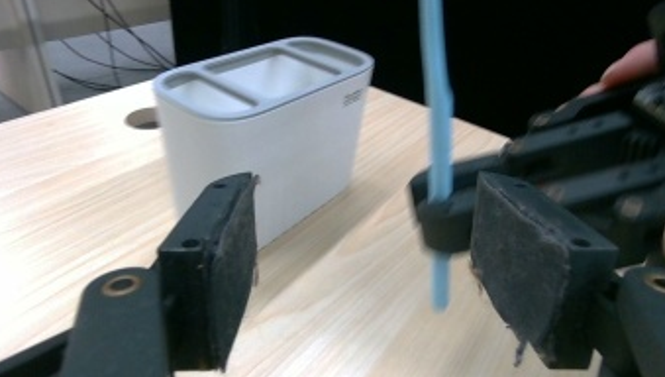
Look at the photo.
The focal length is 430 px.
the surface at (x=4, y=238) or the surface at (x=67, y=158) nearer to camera the surface at (x=4, y=238)
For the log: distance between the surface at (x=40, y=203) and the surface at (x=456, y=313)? 30.7 cm
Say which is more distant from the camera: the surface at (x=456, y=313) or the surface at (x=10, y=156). the surface at (x=10, y=156)
